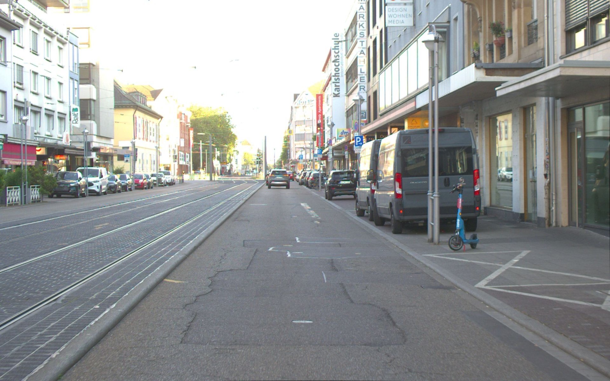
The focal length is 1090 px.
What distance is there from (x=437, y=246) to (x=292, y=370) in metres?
13.6

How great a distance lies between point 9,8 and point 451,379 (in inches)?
2483

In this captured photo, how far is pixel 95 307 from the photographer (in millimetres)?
11367

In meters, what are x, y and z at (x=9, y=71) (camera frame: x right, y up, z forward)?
(-17.25, 6.69, 63.94)

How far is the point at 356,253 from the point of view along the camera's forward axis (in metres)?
20.2

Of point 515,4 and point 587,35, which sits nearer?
point 587,35

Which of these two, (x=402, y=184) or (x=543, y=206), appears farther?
(x=543, y=206)

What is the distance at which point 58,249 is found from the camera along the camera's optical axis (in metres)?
19.9

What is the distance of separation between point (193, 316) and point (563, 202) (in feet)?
53.3

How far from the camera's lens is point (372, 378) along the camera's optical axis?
26.6 feet

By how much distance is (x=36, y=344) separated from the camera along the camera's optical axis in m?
9.02

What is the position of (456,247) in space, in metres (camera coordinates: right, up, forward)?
(3.00, -1.18, 21.33)

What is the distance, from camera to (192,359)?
8.85 metres

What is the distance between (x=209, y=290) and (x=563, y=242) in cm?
1040

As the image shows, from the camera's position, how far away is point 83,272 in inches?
603

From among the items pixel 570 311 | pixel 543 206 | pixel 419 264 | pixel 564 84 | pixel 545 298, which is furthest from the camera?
pixel 543 206

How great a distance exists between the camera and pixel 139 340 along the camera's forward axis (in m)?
9.81

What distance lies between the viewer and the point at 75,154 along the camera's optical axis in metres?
79.2

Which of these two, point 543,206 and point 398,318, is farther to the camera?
point 543,206

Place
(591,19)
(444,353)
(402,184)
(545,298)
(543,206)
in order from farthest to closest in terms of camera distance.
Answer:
(543,206), (402,184), (591,19), (545,298), (444,353)

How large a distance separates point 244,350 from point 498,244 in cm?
1338

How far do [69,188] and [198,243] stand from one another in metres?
47.3

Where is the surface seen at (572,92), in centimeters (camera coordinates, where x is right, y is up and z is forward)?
(594, 205, 2400)
